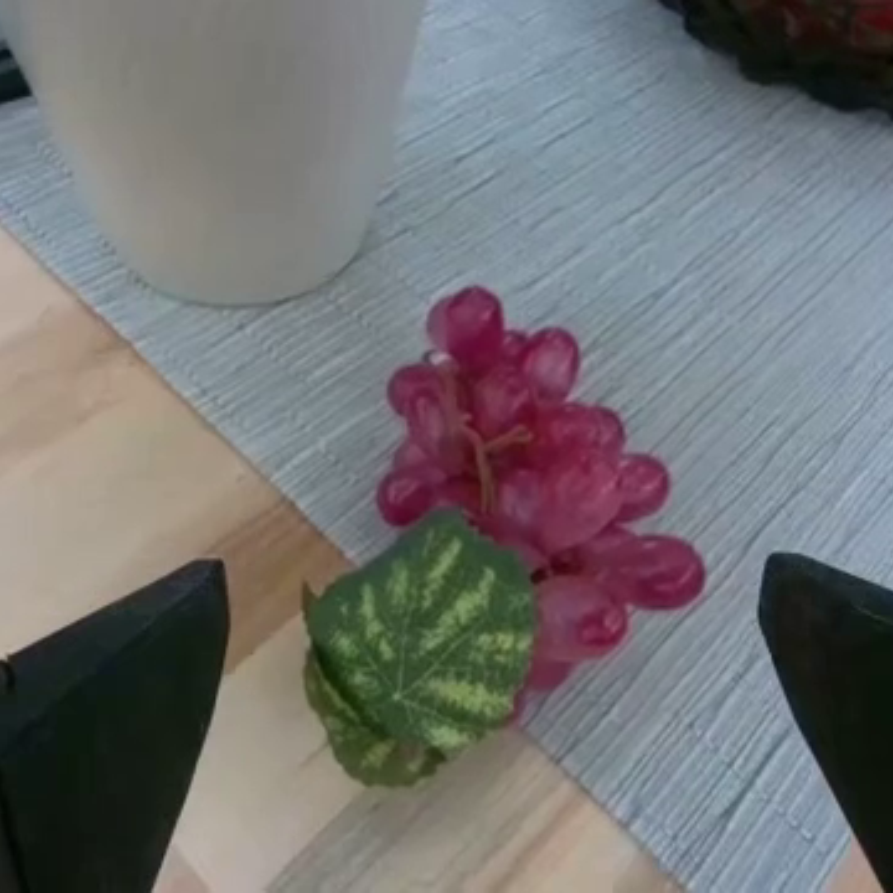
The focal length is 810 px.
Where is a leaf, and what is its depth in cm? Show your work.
Position in the image: (422, 621)
Edges: (350, 701), (527, 576)
Apparent span = √((527 − 350)² + (701 − 576)²) = 217 px
True span ≈ 4.4 cm
Distance from the camera = focal length × true span / apparent span = 810 × 4.4 / 217 = 16.4 cm
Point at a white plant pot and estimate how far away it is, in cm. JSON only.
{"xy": [219, 100], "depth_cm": 19.3}
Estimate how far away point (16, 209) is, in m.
0.28
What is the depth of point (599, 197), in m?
0.31
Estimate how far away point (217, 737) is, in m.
0.19
